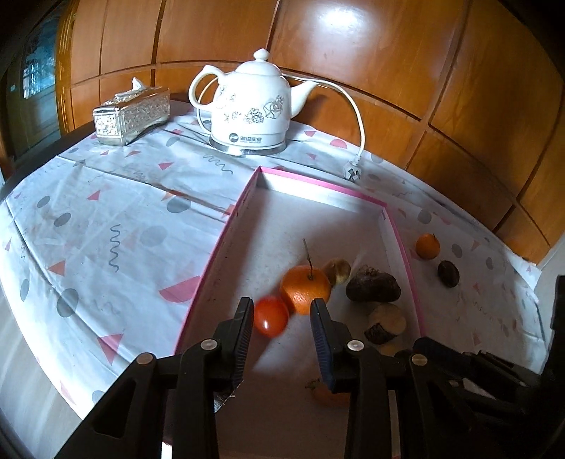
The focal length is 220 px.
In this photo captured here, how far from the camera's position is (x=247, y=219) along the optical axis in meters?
0.241

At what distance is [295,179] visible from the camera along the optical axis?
10.99 inches

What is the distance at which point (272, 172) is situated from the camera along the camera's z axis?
27.8cm

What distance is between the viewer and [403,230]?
0.307 metres

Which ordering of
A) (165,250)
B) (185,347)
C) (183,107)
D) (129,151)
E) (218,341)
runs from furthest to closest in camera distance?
(183,107)
(129,151)
(165,250)
(185,347)
(218,341)

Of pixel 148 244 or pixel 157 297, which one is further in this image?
pixel 148 244

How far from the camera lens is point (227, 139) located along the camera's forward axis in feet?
1.127

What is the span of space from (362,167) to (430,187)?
19.0cm

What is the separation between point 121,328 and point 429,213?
0.475m

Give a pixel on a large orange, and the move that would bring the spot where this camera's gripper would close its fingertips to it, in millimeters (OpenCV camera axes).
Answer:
(305, 290), offset (19, -2, 27)

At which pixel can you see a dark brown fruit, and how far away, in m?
[373, 288], 0.170 m

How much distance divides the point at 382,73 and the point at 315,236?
1.322 ft

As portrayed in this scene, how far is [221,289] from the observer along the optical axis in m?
0.176

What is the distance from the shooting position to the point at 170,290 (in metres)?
0.167

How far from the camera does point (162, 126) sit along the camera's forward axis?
413 millimetres

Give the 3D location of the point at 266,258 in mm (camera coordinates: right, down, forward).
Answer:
(-13, 12, 209)

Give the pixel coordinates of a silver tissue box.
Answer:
(131, 115)

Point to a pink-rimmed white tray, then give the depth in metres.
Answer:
[226,233], 0.193 metres

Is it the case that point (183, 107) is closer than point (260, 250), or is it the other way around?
point (260, 250)

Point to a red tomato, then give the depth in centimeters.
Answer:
(271, 316), 14.5 centimeters

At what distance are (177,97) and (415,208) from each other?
688 millimetres

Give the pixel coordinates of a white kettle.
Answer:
(253, 109)

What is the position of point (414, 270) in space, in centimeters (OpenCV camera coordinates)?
(17.8, 3.3, 24.9)
